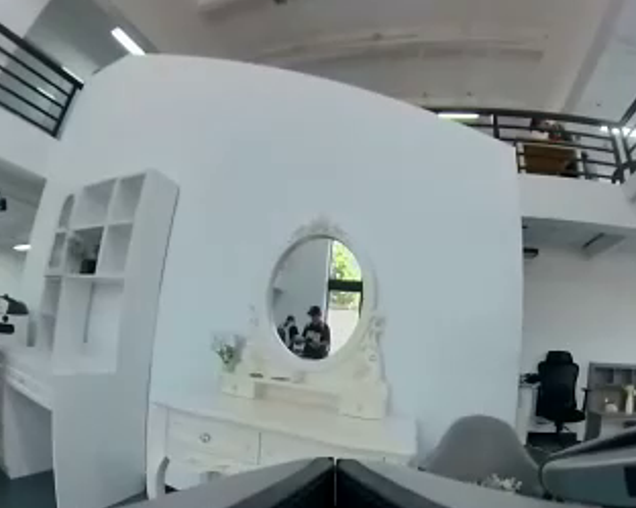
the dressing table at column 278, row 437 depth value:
0.8 meters
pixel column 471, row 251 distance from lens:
1.3 meters
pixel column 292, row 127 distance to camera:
1.7 meters
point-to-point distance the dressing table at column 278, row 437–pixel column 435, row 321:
0.8 meters
